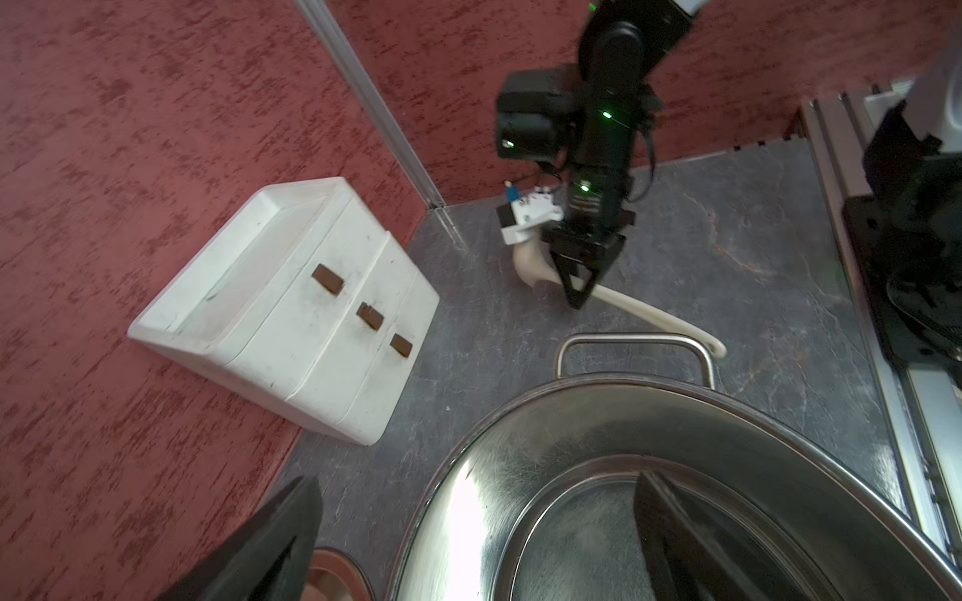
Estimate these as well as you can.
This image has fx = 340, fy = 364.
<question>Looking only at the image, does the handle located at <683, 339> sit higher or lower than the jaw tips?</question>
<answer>In the image, the handle located at <683, 339> appears higher than the jaw tips.</answer>
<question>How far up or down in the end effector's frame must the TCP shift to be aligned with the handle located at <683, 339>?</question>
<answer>The TCP, moving up or down in the end effector's frame to center on the handle located at <683, 339>, needs to go 0.030 m down.</answer>
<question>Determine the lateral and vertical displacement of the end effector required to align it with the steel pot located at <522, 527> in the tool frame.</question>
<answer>To center the steel pot on the tool axis, the gripper moves 0.042 m to the right and 0.231 m down.</answer>
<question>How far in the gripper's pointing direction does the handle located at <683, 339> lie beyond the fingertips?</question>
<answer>The forward distance from the fingertips along the approach axis to the handle located at <683, 339> is 0.117 m.</answer>
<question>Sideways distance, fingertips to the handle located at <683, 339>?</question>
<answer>Compared with the fingertips, the handle located at <683, 339> sits off to the side by 0.130 m to the right.</answer>
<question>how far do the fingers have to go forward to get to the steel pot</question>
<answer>Projected onto the approach axis, the distance from the fingertips to the steel pot comes to 0.128 m.</answer>
